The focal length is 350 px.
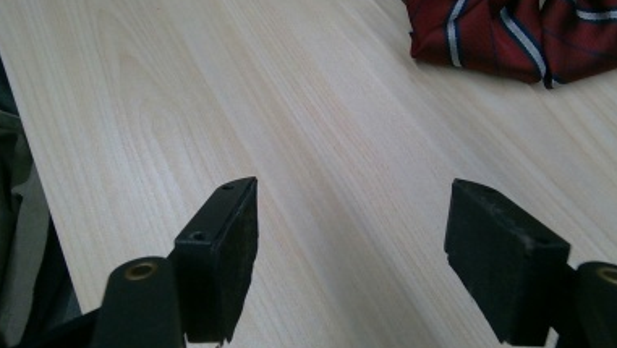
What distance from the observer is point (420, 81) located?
0.624ft

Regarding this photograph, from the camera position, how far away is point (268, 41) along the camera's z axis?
0.210 metres

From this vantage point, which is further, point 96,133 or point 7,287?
point 7,287

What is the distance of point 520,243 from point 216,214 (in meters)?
0.065

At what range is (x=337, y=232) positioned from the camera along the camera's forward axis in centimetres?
17.0

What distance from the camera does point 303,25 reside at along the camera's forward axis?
211mm

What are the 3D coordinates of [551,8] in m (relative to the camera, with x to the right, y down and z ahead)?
(0.119, -0.081, 0.167)

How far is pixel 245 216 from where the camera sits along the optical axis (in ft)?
0.293

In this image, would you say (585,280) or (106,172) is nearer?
(585,280)

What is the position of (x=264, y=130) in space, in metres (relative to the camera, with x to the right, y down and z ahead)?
(-0.023, -0.024, 0.192)

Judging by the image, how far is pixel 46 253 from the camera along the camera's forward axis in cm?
25.4

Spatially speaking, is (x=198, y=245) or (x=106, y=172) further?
(x=106, y=172)

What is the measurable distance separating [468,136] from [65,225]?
0.706ft

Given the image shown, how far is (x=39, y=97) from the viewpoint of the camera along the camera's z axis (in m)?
0.216

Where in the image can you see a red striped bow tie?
[525, 23]

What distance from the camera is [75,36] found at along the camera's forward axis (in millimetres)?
228

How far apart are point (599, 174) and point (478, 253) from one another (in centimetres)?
13.0

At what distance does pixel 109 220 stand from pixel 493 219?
18.2cm
